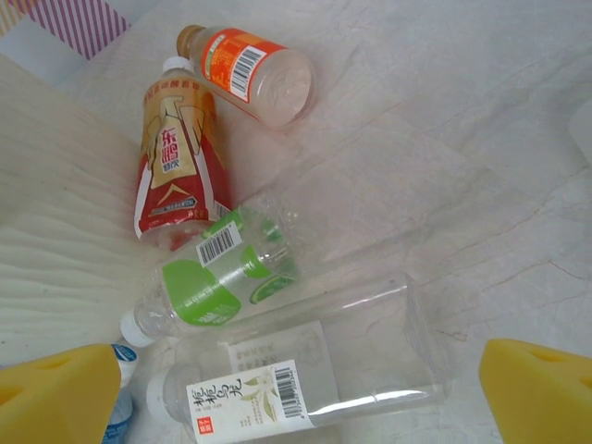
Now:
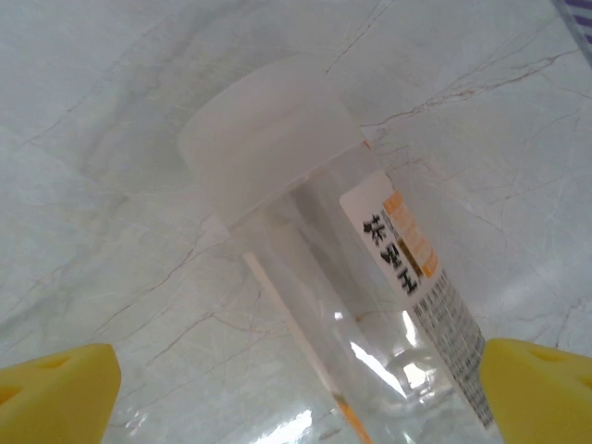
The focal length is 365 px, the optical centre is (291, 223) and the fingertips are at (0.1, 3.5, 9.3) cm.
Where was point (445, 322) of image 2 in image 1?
out of view
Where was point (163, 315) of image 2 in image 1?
[504, 255]
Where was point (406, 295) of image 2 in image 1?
out of view
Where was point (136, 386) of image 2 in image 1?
[470, 306]
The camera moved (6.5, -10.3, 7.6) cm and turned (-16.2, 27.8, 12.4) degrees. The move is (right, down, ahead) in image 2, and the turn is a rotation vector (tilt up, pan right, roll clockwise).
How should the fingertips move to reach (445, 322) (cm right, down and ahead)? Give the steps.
Same point in image 1: out of view, so can't triangulate
Estimated depth ≈ 10.8 cm
Right of the camera = (x - centre x) * depth / focal length = (445 - 291) * 10.8 / 365 = 4.6 cm
Down from the camera = (y - centre y) * depth / focal length = (322 - 223) * 10.8 / 365 = 2.9 cm
From the fingertips = (right, down, depth) - fingertips = (4.6, 2.9, 10.8) - (0.1, 3.5, 9.3) = (4.5, -0.6, 1.5) cm
Between the fingers? no
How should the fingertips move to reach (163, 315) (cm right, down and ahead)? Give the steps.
Same point in image 1: (504, 255)
Lens distortion: small
Corrected for the turn = (504, 255) rotated by (16.2, -27.8, -12.4) degrees = (301, 129)
Parallax in y = 129 - 315 = -186 px
Pixels from centre = 129 - 223 = -94 px
Depth = (focal length * move down - pixels from centre * move ahead) / parallax = (365 * (-10.3) - (-94) * 7.6) / (-186) = (-3759.5 - (-714.4)) / (-186) = -3045.1 / (-186) = 16.4 cm
Right of the camera = (x - centre x) * depth / focal length = (163 - 291) * 16.4 / 365 = -5.8 cm
Down from the camera = (y - centre y) * depth / focal length = (315 - 223) * 16.4 / 365 = 4.1 cm
From the fingertips = (right, down, depth) - fingertips = (-5.8, 4.1, 16.4) - (0.1, 3.5, 9.3) = (-5.9, 0.6, 7.1) cm
Between the fingers? no
